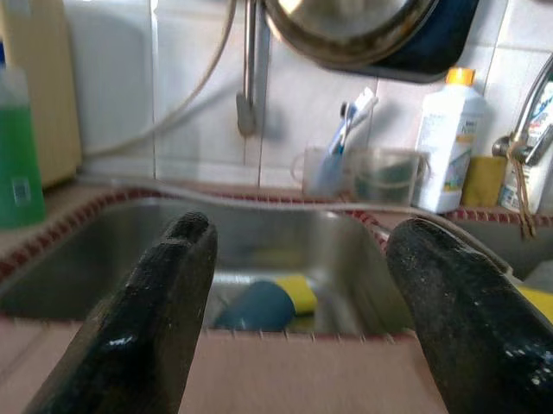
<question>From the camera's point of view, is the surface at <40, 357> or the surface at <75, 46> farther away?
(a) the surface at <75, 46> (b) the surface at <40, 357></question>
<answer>a</answer>
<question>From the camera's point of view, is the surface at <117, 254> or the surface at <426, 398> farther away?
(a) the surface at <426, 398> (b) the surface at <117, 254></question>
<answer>b</answer>
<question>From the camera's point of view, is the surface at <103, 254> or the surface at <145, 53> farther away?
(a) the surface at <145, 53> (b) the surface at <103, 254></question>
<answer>a</answer>
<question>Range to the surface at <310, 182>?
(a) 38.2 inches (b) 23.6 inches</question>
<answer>b</answer>
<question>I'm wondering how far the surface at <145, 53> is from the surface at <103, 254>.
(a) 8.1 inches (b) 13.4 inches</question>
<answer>b</answer>
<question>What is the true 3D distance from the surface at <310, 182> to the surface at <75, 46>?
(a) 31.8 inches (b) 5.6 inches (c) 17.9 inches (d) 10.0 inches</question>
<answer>c</answer>
